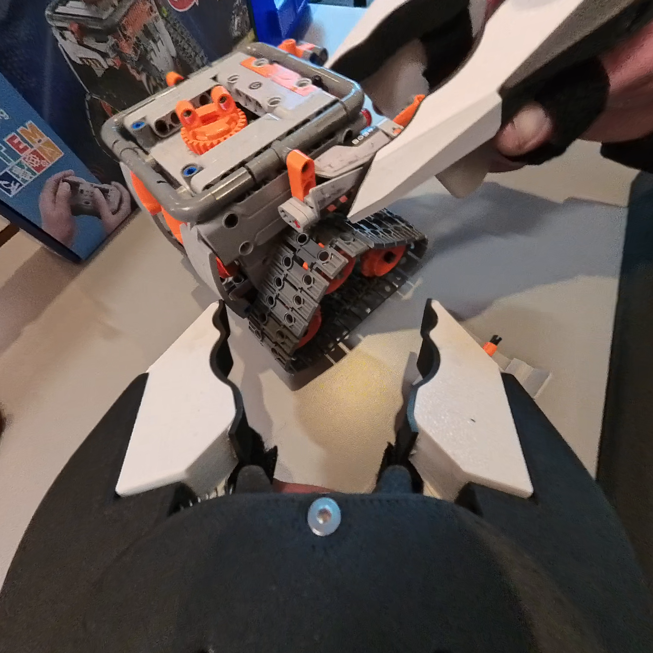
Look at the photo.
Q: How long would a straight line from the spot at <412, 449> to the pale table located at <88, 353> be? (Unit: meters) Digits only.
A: 0.244
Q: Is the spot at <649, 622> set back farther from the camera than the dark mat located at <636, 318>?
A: No
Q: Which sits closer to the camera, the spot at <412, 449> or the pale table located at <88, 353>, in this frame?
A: spot at <412, 449>
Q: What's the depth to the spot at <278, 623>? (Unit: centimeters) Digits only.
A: 3.8
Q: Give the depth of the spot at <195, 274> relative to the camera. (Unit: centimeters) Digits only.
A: 23.0
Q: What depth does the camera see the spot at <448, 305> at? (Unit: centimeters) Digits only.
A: 19.9
